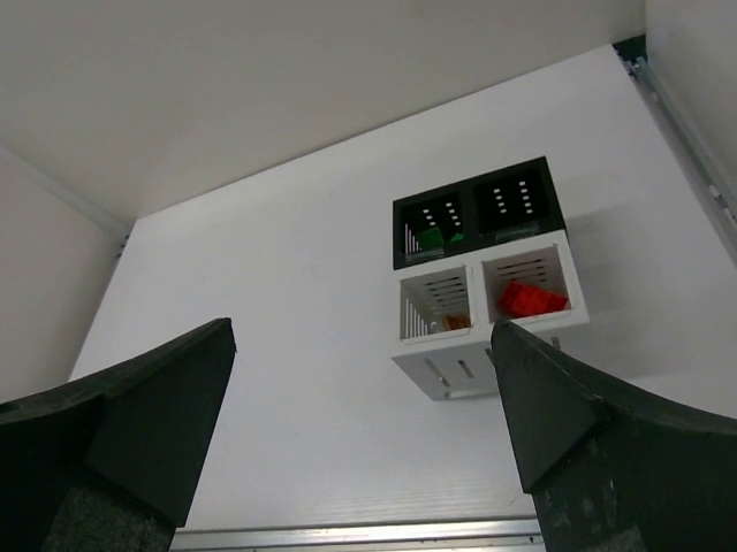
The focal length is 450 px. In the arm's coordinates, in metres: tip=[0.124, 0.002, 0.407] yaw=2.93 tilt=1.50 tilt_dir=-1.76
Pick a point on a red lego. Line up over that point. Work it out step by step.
Red lego: pixel (531, 299)
Spot straight below the gripper: (547, 507)
Gap right in the picture ≈ 0.035 m, ignoring height (the point only appears left of the landing spot because of the viewpoint)
Gap up in the picture ≈ 0.175 m
Picture right, in the arm's axes = (cos(yaw), sin(yaw)) = (cos(2.93), sin(2.93)) = (-0.978, 0.210)
Picture up, in the arm's axes = (-sin(yaw), cos(yaw)) = (-0.210, -0.978)
Move = gap right × picture right + gap up × picture up = 0.035 × (-0.978, 0.210) + 0.175 × (-0.210, -0.978) = (-0.071, -0.164) m
New position = tip + move = (0.124, 0.002) + (-0.071, -0.164) = (0.053, -0.162) m
Length of the move = √((-0.071)² + (-0.164)²) = 0.179 m
Lined up already (within 0.02 m)? 0.179 ≥ 0.02, so no
